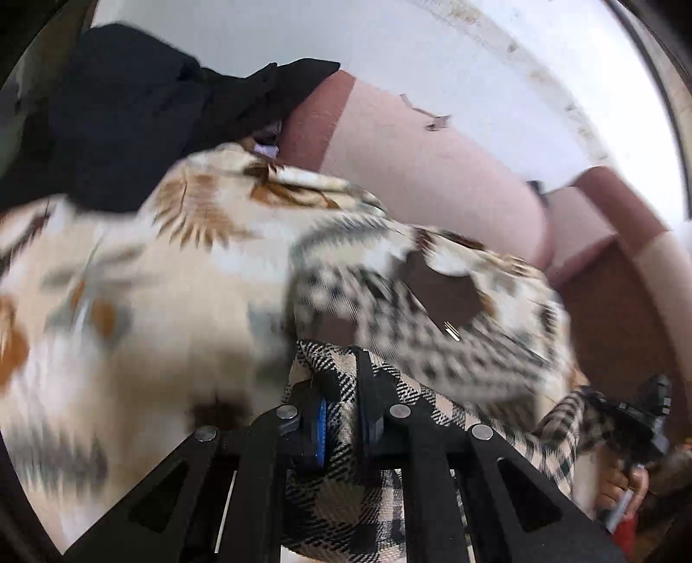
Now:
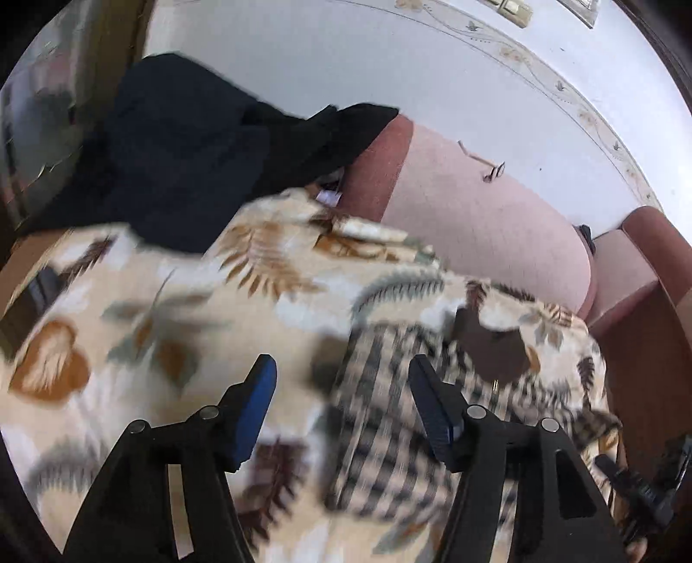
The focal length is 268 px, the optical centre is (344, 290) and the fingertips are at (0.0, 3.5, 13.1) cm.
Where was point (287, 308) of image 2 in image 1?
[221, 257]
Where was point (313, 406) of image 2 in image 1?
[253, 354]
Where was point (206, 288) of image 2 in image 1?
[138, 243]
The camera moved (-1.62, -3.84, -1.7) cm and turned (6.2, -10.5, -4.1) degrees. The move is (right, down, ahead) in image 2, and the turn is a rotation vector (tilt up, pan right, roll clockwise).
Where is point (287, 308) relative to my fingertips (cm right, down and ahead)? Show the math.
Same point in image 1: (221, 257)
Lens distortion: too large to triangulate
Depth by eye ≈ 32.9 cm
Right of the camera = (x - centre x) · depth / focal length = (287 - 344) · 32.9 / 268 = -7.0 cm
Down from the camera = (y - centre y) · depth / focal length = (308 - 290) · 32.9 / 268 = 2.2 cm
Offset = (right, down, depth) - fingertips = (-7.0, 2.2, 32.9) - (0.0, 3.5, 13.1) = (-7.0, -1.3, 19.8) cm
If I closed now, would that point be between the fingertips? no
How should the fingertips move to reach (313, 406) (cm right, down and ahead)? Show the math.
Same point in image 1: (253, 354)
Lens distortion: too large to triangulate
Depth by eye ≈ 26.6 cm
Right of the camera ≈ -3.3 cm
Down from the camera ≈ 12.3 cm
Offset = (right, down, depth) - fingertips = (-3.3, 12.3, 26.6) - (0.0, 3.5, 13.1) = (-3.3, 8.8, 13.5) cm
If I closed now, would that point be between the fingertips? no
